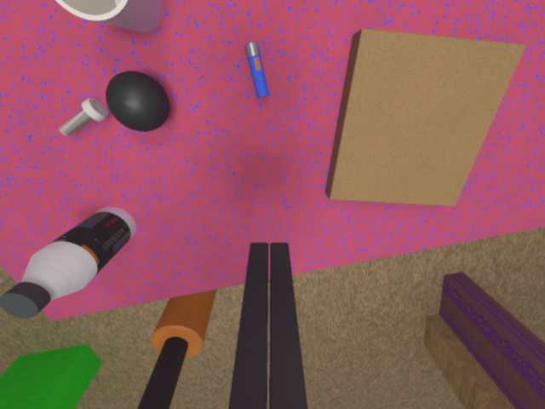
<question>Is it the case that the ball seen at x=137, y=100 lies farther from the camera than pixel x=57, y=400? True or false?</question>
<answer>false</answer>
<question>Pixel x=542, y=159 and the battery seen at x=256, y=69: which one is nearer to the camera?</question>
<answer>battery seen at x=256, y=69</answer>
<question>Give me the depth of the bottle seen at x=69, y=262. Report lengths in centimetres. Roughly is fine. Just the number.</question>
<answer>22</answer>
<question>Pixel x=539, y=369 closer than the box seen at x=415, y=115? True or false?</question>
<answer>false</answer>
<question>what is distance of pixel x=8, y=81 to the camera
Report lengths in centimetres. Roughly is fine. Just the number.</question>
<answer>25</answer>
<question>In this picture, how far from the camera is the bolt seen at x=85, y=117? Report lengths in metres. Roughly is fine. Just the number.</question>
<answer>0.25</answer>
